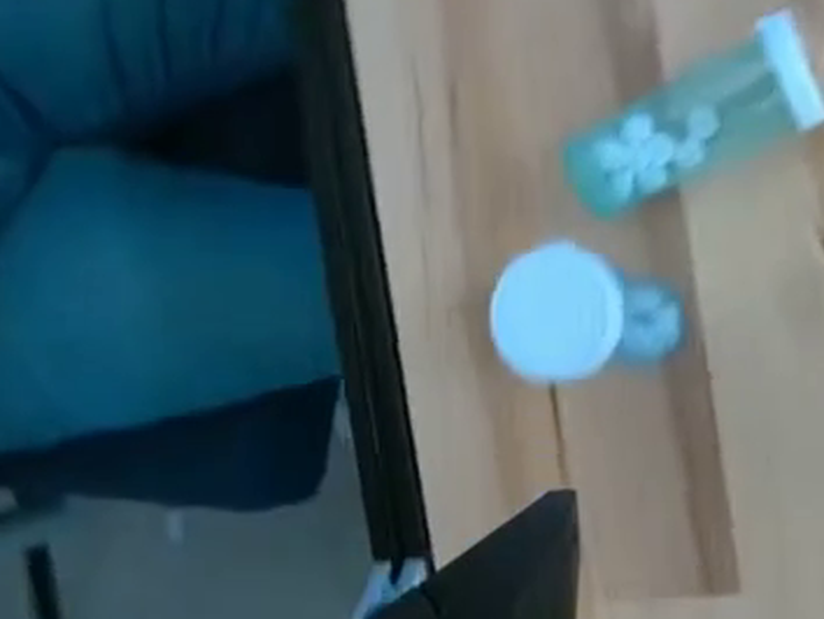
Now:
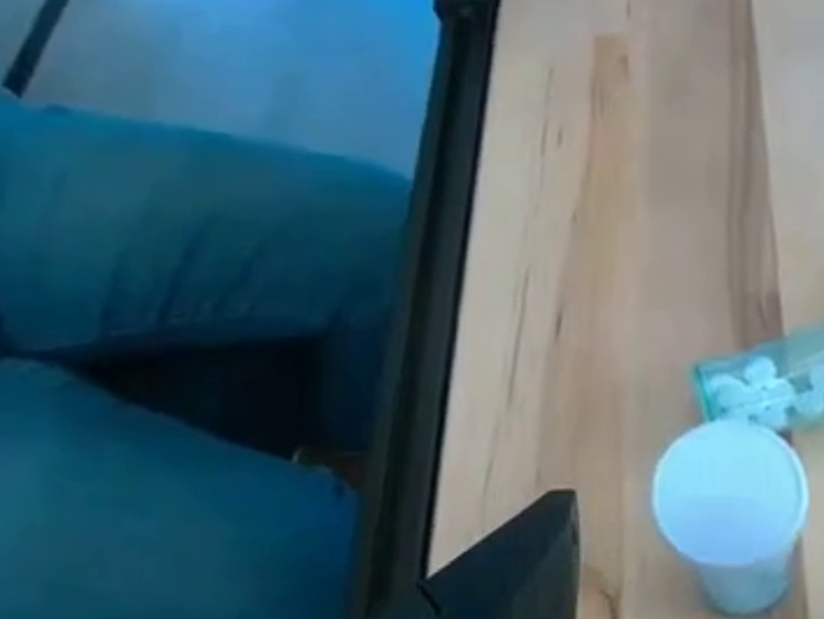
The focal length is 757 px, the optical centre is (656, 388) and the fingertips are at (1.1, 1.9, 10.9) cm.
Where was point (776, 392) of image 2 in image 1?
[655, 148]
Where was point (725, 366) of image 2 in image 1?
[600, 133]
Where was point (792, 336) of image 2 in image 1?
[669, 81]
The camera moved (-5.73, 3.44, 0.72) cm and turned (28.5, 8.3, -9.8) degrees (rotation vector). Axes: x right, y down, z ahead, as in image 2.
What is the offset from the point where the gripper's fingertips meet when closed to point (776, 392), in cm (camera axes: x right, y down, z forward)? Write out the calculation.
Match in image 1: (655, 148)
Lens distortion: small
With the camera's turn undone = (655, 148) rotated by (-28.5, -8.3, 9.8) degrees = (552, 526)
Parallax in x = 552 − 776 = -224 px
Pixels from centre = 552 − 656 = -104 px
Depth = (focal length × move right − pixels from centre × move ahead) / parallax = (757 × (-5.73) − (-104) × 0.72) / (-224) = (-4337.61 − (-74.88)) / (-224) = -4262.73 / (-224) = 19.0 cm
Right of the camera = (x − centre x) × depth / focal length = (776 − 656) × 19.0 / 757 = 3.0 cm
Down from the camera = (y − centre y) × depth / focal length = (392 − 388) × 19.0 / 757 = 0.1 cm
From the fingertips = (right, down, depth) − fingertips = (3.0, 0.1, 19.0) − (1.1, 1.9, 10.9) = (1.9, -1.8, 8.1) cm
Between the fingers? no
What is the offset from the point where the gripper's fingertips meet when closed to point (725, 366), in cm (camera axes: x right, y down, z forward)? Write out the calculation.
Match in image 1: (600, 133)
Lens distortion: small
With the camera's turn undone = (600, 133) rotated by (-28.5, -8.3, 9.8) degrees = (502, 502)
Parallax in x = 502 − 725 = -223 px
Pixels from centre = 502 − 656 = -154 px
Depth = (focal length × move right − pixels from centre × move ahead) / parallax = (757 × (-5.73) − (-154) × 0.72) / (-223) = (-4337.61 − (-110.88)) / (-223) = -4226.73 / (-223) = 19.0 cm
Right of the camera = (x − centre x) × depth / focal length = (725 − 656) × 19.0 / 757 = 1.7 cm
Down from the camera = (y − centre y) × depth / focal length = (366 − 388) × 19.0 / 757 = -0.6 cm
From the fingertips = (right, down, depth) − fingertips = (1.7, -0.6, 19.0) − (1.1, 1.9, 10.9) = (0.6, -2.5, 8.1) cm
Between the fingers? no
